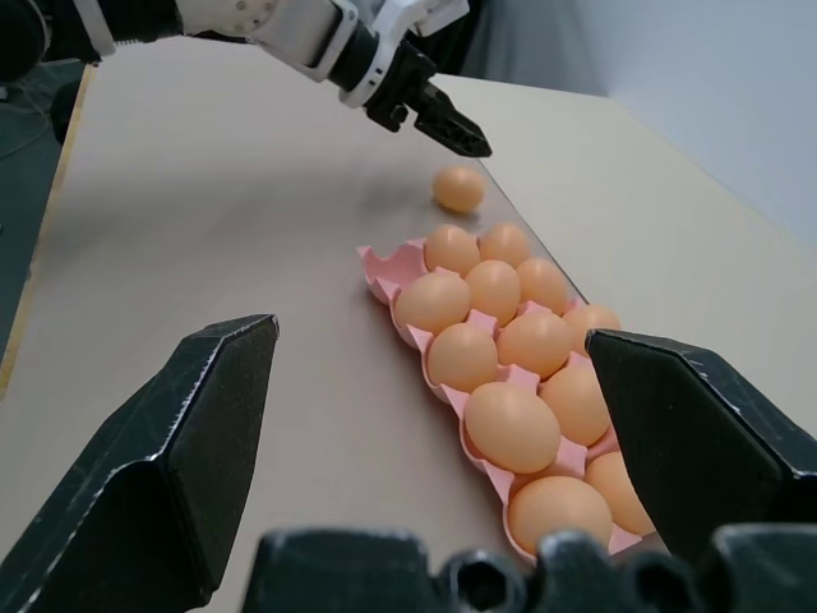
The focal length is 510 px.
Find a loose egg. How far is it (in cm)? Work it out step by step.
Pixel: (458, 188)
Edges: (434, 178), (482, 202)
Size in the image = sqrt((482 - 434)^2 + (202 - 178)^2) = 54 px
Actual size: about 5.0 cm
Distance from the camera = focal length * actual size / size in the image = 510 * 5.0 / 54 = 47.2 cm
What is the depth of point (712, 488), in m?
0.067
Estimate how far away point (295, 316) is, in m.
0.328
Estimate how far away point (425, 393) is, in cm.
30.9
